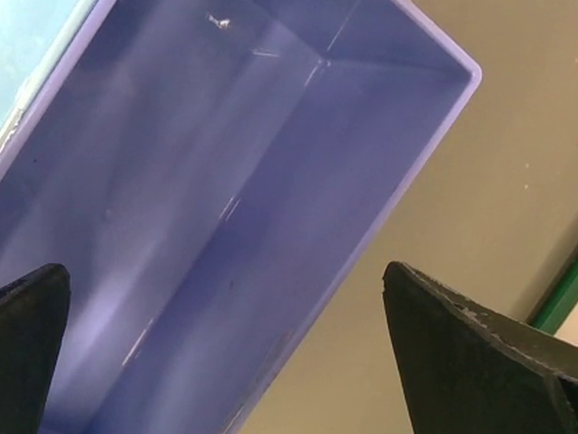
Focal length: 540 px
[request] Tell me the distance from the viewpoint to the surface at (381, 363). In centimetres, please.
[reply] 22.4 cm from the camera.
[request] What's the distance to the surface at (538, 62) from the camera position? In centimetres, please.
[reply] Maybe 20.8 cm.
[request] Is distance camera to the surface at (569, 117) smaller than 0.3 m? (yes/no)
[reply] Yes.
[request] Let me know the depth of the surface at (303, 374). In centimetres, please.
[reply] The surface at (303, 374) sits about 21.2 cm away.
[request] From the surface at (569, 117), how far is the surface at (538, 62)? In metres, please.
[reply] The distance is about 0.028 m.
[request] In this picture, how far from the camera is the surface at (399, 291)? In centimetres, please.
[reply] I'd say 13.9 cm.
